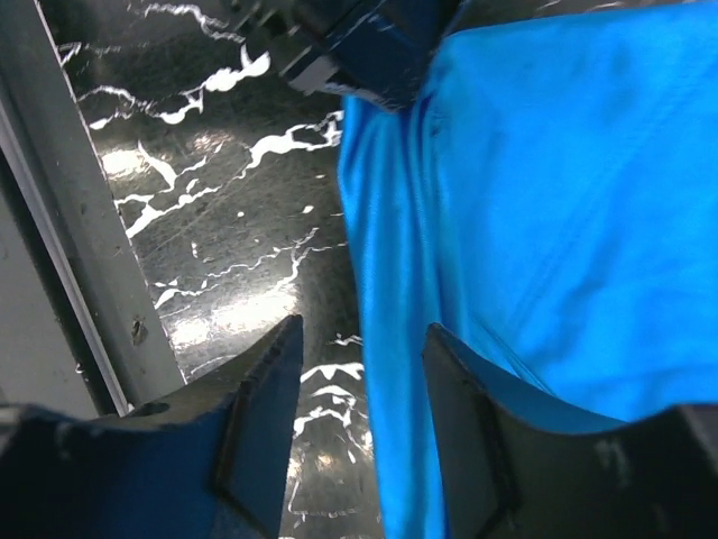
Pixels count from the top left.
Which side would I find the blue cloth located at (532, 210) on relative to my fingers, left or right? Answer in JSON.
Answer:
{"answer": "right"}
